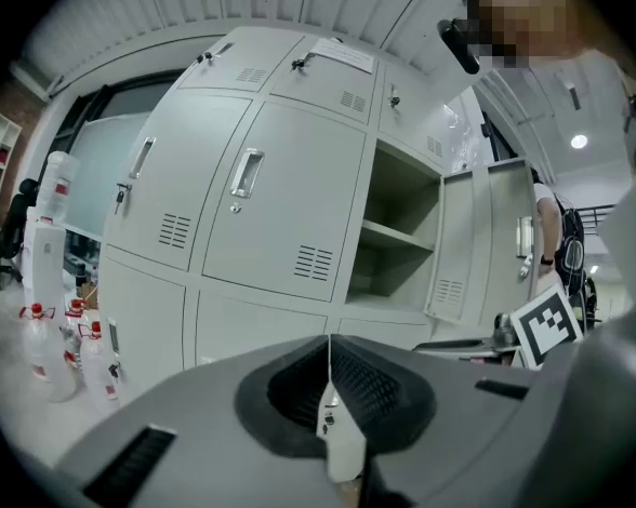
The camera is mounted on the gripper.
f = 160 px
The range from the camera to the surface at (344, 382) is 3.4 in.
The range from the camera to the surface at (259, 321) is 11.8 in.
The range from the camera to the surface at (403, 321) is 14.2 in.
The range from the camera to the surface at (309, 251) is 12.6 in.
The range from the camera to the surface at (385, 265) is 27.8 in.
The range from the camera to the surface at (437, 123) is 16.2 in.
